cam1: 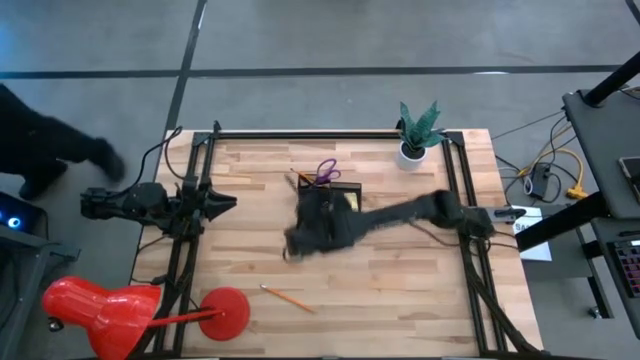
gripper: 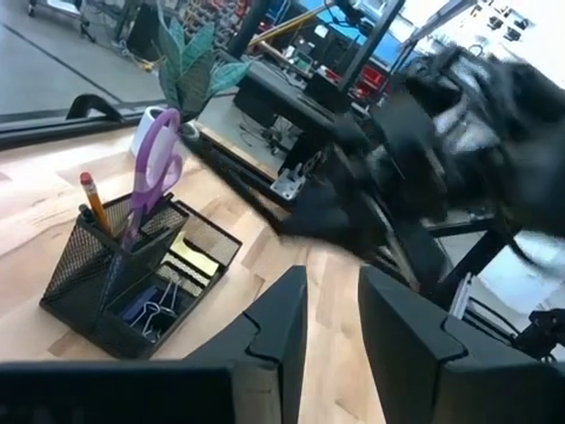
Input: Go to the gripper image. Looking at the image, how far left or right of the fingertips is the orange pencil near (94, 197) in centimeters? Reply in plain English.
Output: About 16.6 centimetres to the left.
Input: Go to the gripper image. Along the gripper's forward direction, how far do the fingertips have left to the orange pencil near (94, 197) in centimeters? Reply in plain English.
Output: Around 17.6 centimetres to go.
